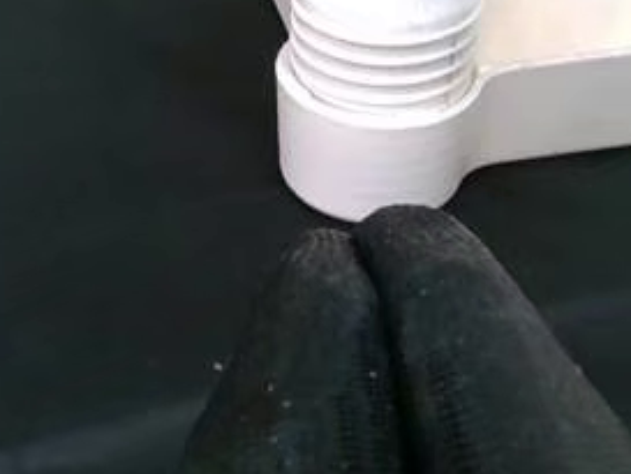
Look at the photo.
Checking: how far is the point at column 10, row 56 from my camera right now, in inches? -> 13 inches
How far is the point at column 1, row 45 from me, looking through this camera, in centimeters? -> 33 centimeters
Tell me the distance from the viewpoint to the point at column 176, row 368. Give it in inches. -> 9 inches
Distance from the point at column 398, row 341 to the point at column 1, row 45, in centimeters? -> 29 centimeters
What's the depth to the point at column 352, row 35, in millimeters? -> 225 millimeters
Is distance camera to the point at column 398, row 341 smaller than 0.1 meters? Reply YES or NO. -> YES
